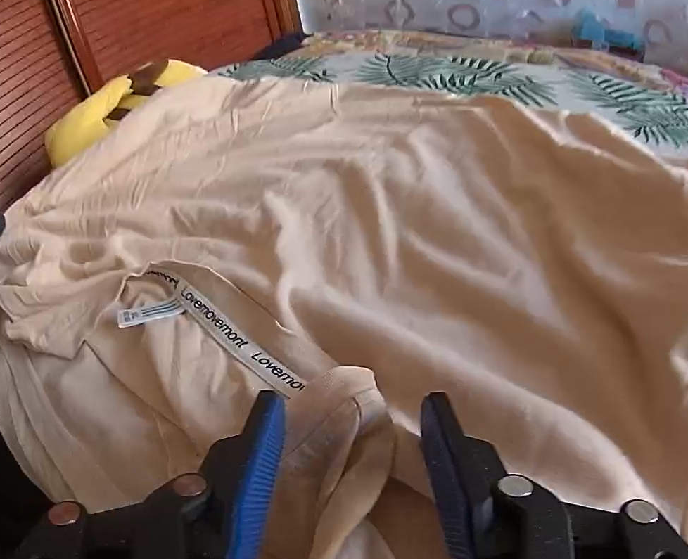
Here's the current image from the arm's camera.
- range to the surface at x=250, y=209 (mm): 242
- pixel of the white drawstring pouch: Not visible.
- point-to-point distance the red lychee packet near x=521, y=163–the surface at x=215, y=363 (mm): No red lychee packet in view.
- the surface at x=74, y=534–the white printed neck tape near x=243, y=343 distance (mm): 112
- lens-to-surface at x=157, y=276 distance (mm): 201
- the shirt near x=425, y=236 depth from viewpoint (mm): 198
